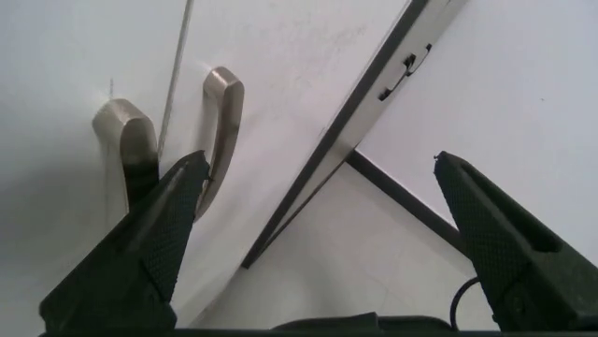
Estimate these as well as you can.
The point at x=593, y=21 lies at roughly 66 cm from the camera.
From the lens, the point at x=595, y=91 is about 72 cm away.
